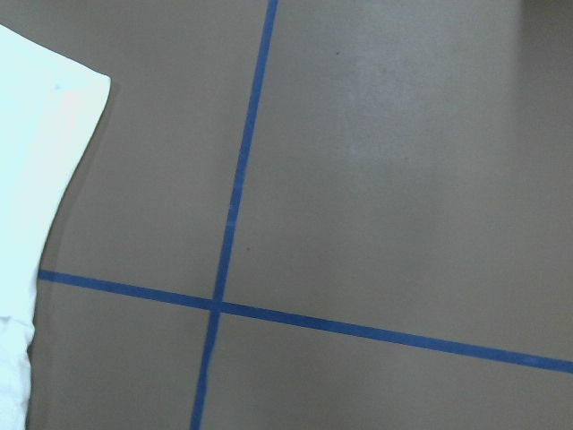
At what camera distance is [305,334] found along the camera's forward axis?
378 mm

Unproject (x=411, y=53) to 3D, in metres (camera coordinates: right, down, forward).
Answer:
(0.122, -0.158, 0.408)

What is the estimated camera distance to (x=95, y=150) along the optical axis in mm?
426

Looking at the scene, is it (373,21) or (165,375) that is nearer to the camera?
(165,375)

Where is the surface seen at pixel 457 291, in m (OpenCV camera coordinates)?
(0.152, 0.070, 0.370)

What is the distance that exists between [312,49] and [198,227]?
21.3 centimetres

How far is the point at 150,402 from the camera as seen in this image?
0.38 metres

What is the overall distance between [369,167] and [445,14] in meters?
0.17

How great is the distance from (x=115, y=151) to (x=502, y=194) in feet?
1.24

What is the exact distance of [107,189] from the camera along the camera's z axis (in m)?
0.42

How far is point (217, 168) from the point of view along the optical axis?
0.41 m

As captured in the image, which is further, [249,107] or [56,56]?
[56,56]

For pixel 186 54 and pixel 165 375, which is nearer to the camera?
pixel 165 375

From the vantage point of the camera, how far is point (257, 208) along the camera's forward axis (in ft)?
1.31

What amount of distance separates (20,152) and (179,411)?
309 mm

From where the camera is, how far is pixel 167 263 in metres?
0.40

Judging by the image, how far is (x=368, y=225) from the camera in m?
0.39

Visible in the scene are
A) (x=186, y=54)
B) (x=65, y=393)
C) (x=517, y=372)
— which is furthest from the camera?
(x=186, y=54)

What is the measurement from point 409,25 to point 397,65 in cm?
4.4

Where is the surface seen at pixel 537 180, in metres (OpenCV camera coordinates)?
(0.228, -0.030, 0.377)

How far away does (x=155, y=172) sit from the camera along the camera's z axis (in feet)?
1.36

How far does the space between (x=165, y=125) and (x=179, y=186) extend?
66mm

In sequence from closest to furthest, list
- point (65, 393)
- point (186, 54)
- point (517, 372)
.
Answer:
point (517, 372), point (65, 393), point (186, 54)
